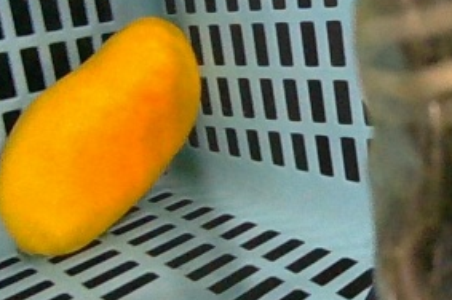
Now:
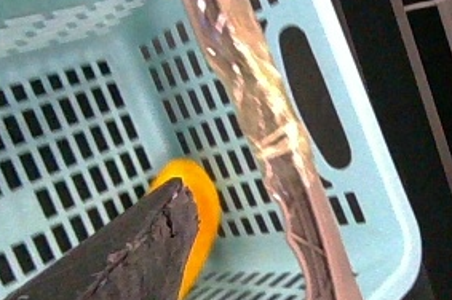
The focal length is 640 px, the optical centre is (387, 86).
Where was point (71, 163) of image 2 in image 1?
out of view
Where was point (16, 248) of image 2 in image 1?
out of view
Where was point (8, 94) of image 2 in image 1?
out of view
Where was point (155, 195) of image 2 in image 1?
on the gripper
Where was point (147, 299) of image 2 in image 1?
on the gripper
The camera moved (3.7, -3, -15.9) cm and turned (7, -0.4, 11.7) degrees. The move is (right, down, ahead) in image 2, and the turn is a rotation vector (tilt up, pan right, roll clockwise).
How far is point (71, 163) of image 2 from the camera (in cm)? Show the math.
Same point in image 1: out of view, so can't triangulate
Estimated depth ≈ 46.6 cm
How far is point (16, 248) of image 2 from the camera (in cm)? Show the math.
Same point in image 1: out of view, so can't triangulate
Estimated depth ≈ 42.4 cm
